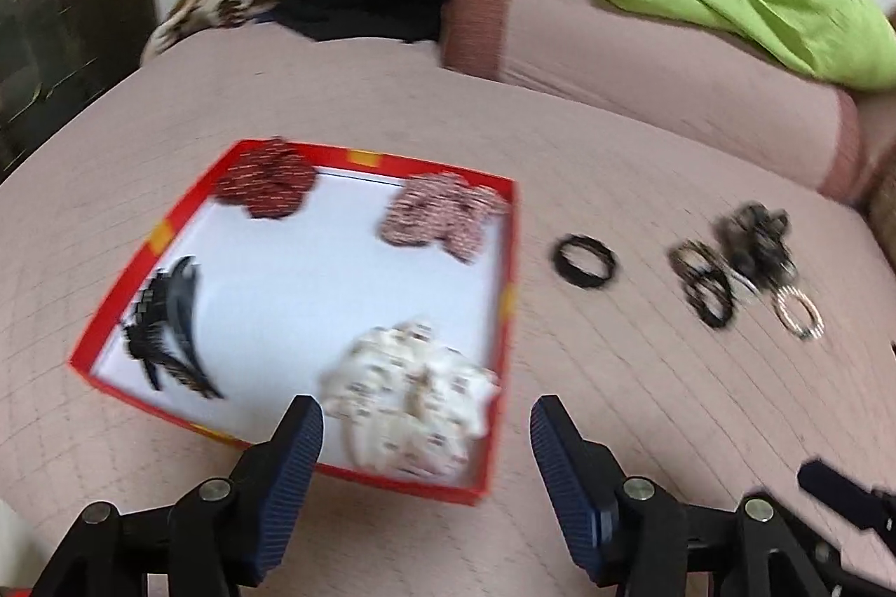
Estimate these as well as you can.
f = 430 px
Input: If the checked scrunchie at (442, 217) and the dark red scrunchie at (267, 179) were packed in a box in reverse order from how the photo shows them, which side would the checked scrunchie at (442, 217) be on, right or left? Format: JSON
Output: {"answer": "left"}
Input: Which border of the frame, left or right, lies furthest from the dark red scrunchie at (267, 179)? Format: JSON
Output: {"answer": "right"}
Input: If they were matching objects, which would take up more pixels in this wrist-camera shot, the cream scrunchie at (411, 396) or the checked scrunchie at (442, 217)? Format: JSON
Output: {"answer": "the cream scrunchie"}
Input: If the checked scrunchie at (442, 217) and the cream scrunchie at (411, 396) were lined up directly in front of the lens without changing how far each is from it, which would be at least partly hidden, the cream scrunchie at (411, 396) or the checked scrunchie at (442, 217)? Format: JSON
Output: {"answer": "the checked scrunchie"}
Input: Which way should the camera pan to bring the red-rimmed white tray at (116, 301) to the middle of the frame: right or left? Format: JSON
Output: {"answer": "left"}
